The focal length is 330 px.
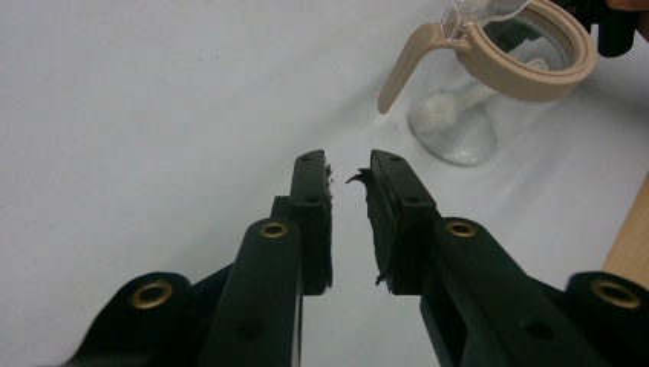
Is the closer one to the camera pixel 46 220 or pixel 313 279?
pixel 313 279

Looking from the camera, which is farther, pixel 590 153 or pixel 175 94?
pixel 590 153

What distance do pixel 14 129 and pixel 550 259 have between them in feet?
1.228

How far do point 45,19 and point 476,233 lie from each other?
35.0cm

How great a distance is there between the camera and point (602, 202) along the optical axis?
0.263m

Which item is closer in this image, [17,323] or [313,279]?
[313,279]

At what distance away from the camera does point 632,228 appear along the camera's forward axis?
0.255m

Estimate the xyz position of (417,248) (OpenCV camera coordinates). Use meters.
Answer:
(0.023, 0.016, 0.083)

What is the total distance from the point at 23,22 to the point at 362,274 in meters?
0.321

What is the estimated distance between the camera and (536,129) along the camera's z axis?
290 millimetres

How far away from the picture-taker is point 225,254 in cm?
20.1

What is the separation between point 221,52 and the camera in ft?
0.900

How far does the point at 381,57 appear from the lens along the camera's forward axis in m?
0.301

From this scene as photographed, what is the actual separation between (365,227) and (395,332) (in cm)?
6.7

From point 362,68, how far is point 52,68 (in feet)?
0.783

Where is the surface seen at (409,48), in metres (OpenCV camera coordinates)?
(0.050, -0.081, 0.198)

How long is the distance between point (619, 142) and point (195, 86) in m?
0.369

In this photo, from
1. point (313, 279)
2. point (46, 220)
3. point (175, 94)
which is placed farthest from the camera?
point (175, 94)

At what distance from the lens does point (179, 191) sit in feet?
0.704

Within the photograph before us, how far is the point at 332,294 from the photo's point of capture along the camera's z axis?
0.200 m

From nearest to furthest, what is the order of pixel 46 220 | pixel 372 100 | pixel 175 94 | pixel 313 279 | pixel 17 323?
pixel 313 279 < pixel 17 323 < pixel 46 220 < pixel 175 94 < pixel 372 100

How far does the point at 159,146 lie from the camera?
0.744 ft

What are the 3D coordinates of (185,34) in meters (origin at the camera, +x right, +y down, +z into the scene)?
(-0.117, -0.126, 0.278)
